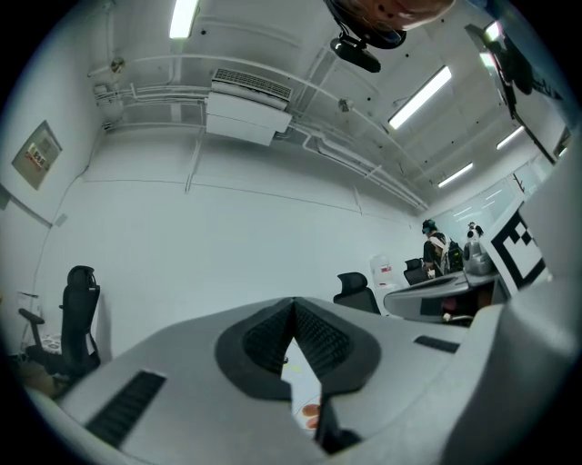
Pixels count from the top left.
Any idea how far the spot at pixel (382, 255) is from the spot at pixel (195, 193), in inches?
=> My estimate is 94.4 in.
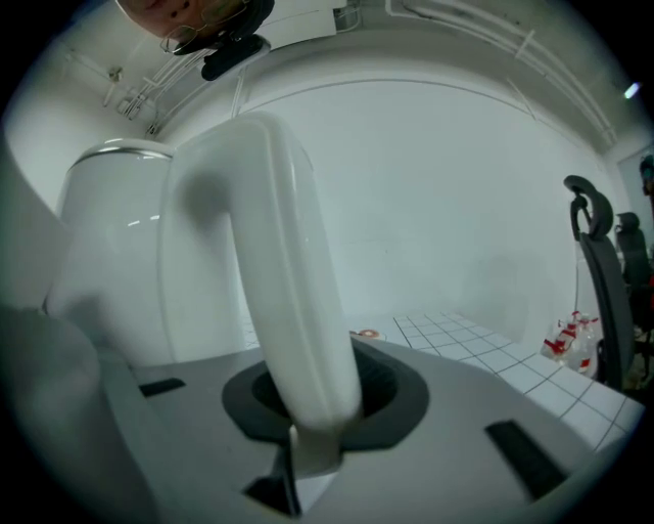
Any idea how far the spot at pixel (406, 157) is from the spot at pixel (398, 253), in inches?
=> My estimate is 16.9 in.
